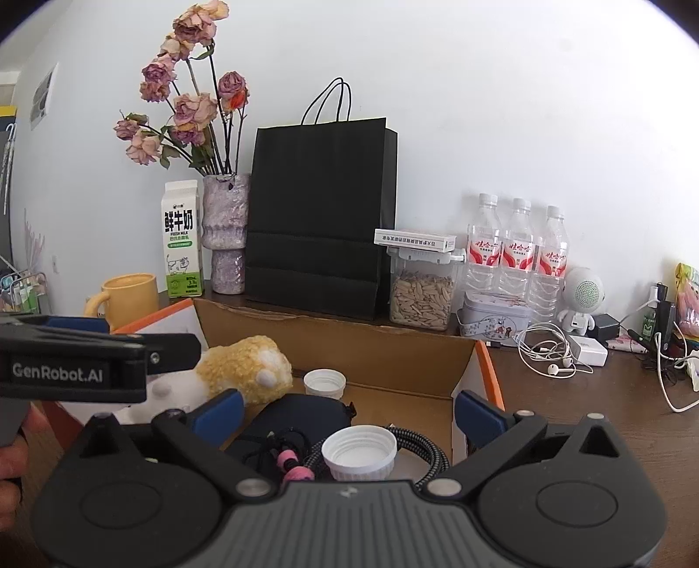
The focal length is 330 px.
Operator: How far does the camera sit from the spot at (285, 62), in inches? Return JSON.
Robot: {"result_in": 21.1}
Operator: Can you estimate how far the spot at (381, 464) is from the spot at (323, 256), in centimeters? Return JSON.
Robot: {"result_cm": 42.0}
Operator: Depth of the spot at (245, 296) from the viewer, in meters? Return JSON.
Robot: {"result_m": 0.602}
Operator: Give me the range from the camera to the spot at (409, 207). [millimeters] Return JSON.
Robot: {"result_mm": 566}
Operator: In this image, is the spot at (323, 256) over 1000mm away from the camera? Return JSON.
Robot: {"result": false}
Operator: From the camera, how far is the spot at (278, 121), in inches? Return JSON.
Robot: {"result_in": 23.0}
